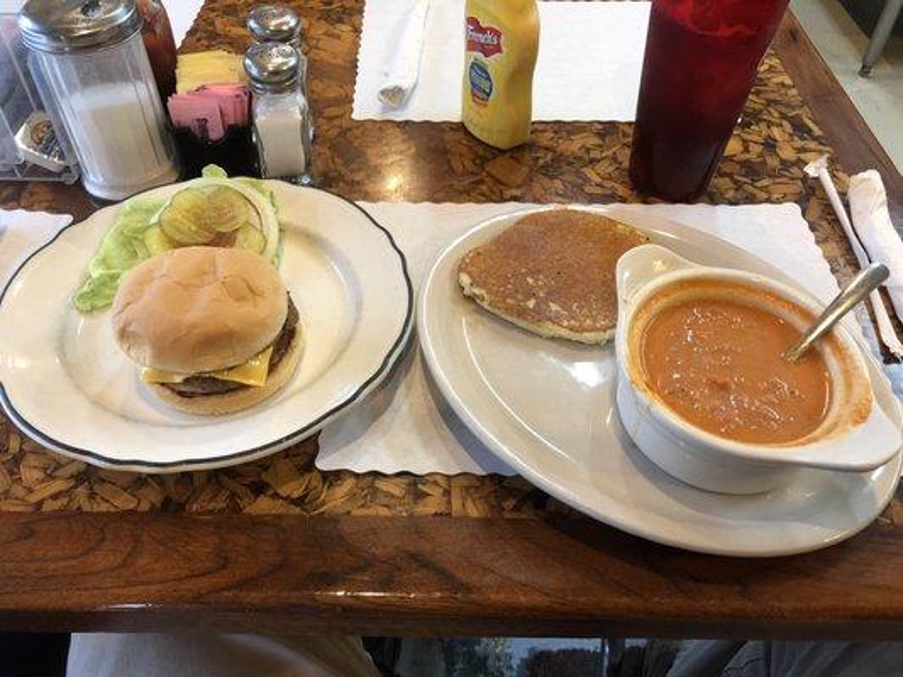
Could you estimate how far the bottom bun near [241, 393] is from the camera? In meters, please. 0.645 meters
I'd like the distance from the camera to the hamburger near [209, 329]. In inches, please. 24.9 inches
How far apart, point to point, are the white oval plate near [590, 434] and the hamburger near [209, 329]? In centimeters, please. 22.6 centimeters
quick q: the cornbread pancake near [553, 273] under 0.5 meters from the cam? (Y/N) N
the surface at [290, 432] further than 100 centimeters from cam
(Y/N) N
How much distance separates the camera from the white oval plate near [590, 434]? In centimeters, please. 62.7 centimeters
